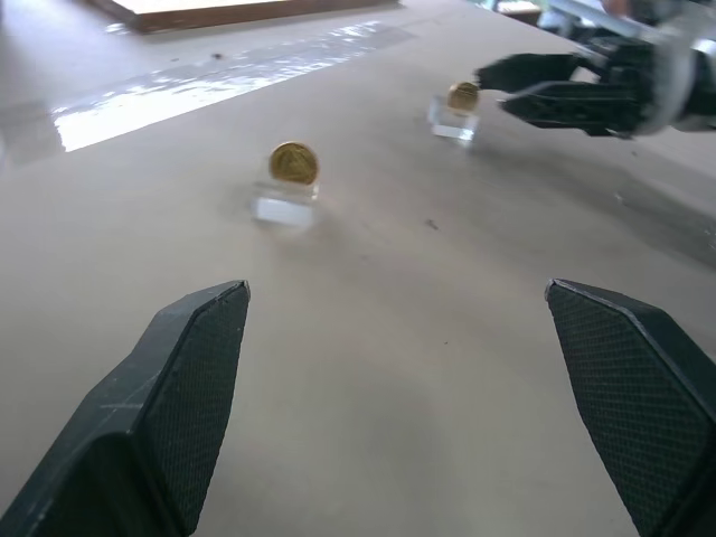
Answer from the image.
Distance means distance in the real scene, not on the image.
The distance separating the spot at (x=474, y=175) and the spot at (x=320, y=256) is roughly 0.143 metres.
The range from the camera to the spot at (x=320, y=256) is 0.195 metres.
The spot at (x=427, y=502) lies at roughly 0.120 metres from the camera.
